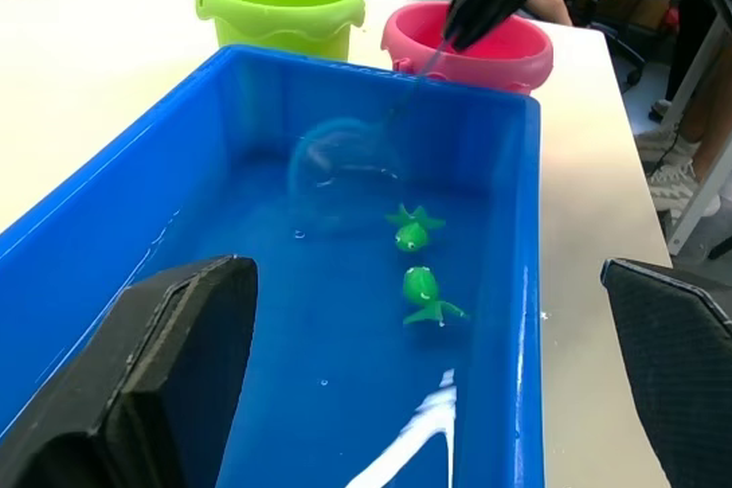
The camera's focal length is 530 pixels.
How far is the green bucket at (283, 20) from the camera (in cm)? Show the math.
Physical span ≈ 9.6 cm
Endpoints: (215, 20), (361, 20)
Apparent span = 361 − 215 = 146 px
Distance from the camera = focal length × physical span ÷ apparent span = 530 × 9.6 ÷ 146 = 34.8 cm
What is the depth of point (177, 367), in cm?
6.1
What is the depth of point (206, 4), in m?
0.343
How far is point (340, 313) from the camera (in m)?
0.259
